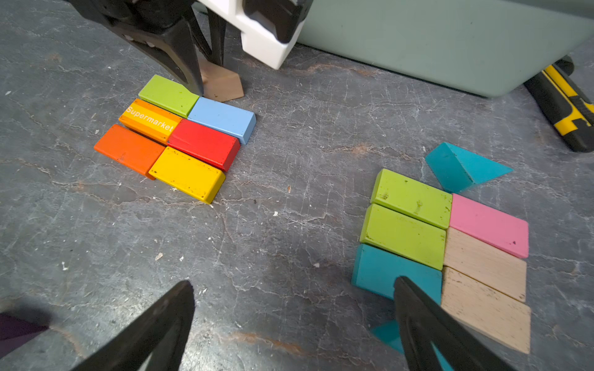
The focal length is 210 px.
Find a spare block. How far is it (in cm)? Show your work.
Location: (449, 244)
Edges: (478, 281), (494, 247)
Span in pixels = √((494 - 478)² + (281 - 247)²) = 38 px
Real span ≈ 3.0 cm
Distance from the camera = focal length · real span / span in pixels = 210 · 3.0 / 38 = 16.6 cm
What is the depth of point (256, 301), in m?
0.159
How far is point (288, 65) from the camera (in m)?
0.250
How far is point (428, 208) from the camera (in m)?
0.173
